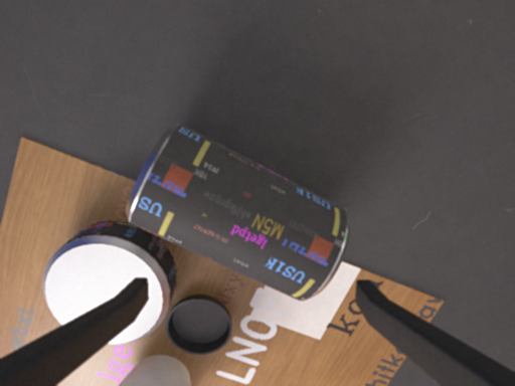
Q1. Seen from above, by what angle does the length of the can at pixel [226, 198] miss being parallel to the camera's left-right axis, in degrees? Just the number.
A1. 28

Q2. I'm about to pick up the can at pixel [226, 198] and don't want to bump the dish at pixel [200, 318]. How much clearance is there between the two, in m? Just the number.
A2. 0.050

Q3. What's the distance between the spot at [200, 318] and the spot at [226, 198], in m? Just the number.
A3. 0.137

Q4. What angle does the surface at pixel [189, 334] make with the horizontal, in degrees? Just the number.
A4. 1

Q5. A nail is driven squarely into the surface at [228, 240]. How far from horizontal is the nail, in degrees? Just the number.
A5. 81

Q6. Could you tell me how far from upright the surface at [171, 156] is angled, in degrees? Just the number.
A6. 50

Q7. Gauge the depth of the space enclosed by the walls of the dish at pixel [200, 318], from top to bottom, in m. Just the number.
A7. 0.009

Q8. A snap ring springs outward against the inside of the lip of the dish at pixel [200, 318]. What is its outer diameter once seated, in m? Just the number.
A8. 0.048

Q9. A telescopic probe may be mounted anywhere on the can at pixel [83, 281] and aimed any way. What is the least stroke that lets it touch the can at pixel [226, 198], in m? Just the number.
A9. 0.018

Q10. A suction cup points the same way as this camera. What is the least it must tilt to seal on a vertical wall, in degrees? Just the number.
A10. 72

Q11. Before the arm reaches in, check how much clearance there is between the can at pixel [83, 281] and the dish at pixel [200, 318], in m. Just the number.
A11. 0.004

